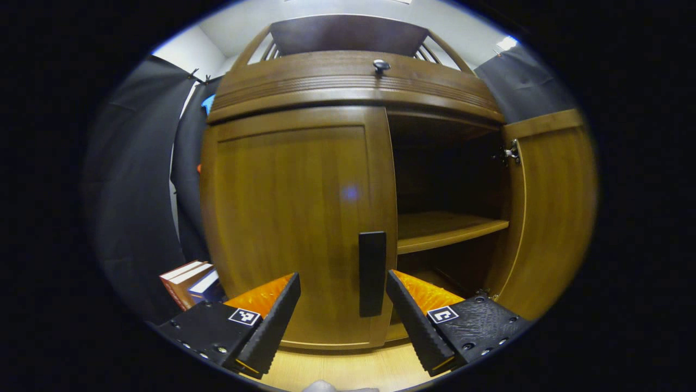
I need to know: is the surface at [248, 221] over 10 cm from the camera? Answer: yes
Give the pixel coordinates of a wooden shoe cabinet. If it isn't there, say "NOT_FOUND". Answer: [348, 87]
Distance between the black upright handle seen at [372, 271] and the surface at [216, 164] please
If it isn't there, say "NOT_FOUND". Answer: 25 cm
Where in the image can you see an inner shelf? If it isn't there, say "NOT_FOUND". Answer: [446, 228]
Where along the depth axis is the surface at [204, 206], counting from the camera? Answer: 18 cm
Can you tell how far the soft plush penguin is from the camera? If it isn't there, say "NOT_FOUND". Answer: NOT_FOUND
